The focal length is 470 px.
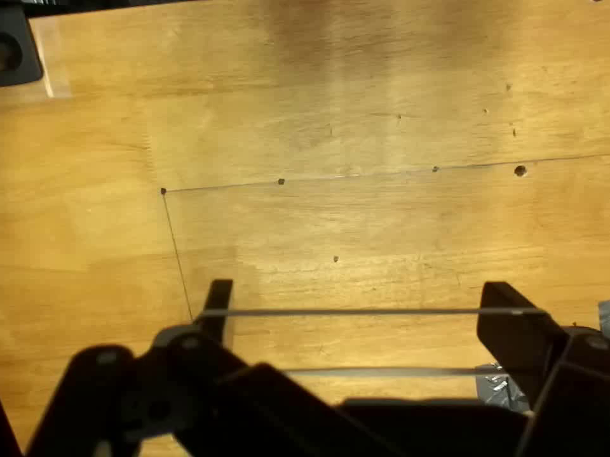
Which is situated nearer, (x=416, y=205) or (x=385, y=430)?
(x=385, y=430)

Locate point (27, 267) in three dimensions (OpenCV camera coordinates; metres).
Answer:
(-0.259, 0.037, 0.418)

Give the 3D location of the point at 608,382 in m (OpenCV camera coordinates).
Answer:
(0.060, 0.031, 0.098)

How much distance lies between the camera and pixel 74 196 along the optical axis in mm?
393

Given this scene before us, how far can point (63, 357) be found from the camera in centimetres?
45.8

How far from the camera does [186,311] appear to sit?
44.0 centimetres

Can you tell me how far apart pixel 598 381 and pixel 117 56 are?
36.3cm

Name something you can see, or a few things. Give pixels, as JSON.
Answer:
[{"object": "rubber band", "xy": [354, 311]}]

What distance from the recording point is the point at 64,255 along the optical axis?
414mm

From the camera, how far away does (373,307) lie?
44.2 centimetres

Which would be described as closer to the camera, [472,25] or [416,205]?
[472,25]

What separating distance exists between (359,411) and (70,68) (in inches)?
14.24

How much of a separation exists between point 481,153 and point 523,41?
0.280ft

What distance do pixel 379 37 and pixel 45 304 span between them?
1.256 ft

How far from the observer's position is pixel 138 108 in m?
0.366

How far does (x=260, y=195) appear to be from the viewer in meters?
0.397

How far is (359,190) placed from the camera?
0.398 metres
